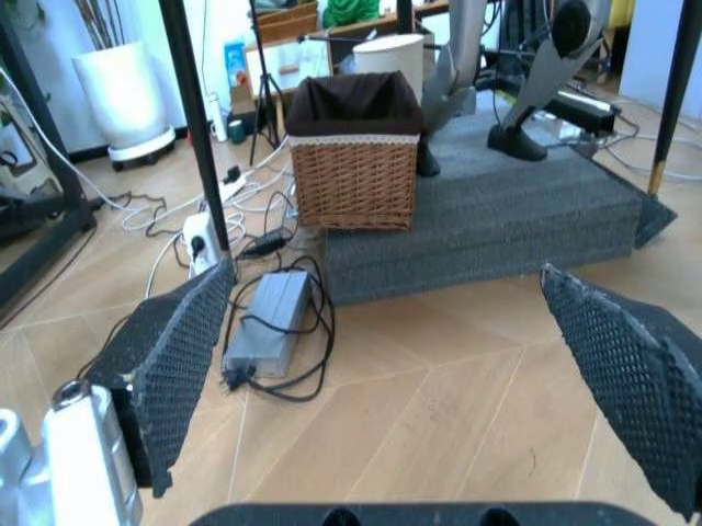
Find which of the power brick at column 269, row 317 and the point at column 474, row 433 lies farther from the camera.
Answer:
the power brick at column 269, row 317
How far is the wicker basket at column 353, row 152 from me, looking through this camera in metres?
Answer:
0.84 meters
quick q: the point at column 148, row 30 under 1 meter from the cam? Write 1 for yes and 0 for no.
Answer:
0
I'd like the distance from the camera to the point at column 163, row 187. Answer in metres.
Answer:
1.83 meters
Need depth of the point at column 369, row 34 from the camera. Answer in metres.
Answer:
2.07 meters
Is the point at column 226, row 127 further away from the camera than the point at column 612, row 315? Write 1 for yes and 0 for no.
Answer:
1
Checking: how far is the point at column 67, row 86 from my camera right now in metres?
Answer:
2.37 meters
